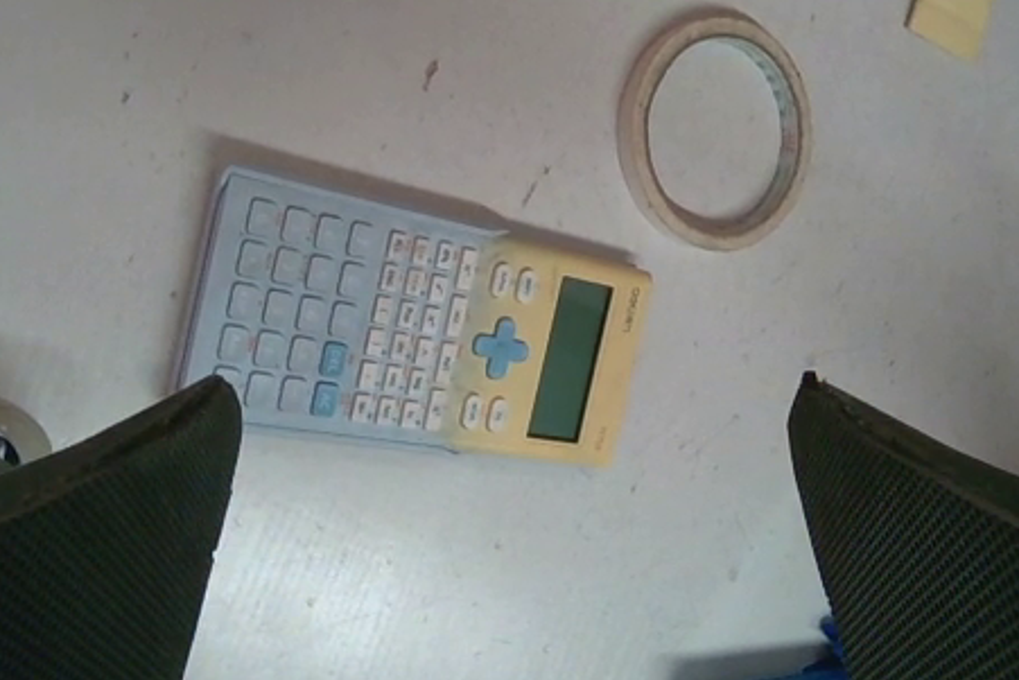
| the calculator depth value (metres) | 0.29 |
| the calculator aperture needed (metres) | 0.08 |
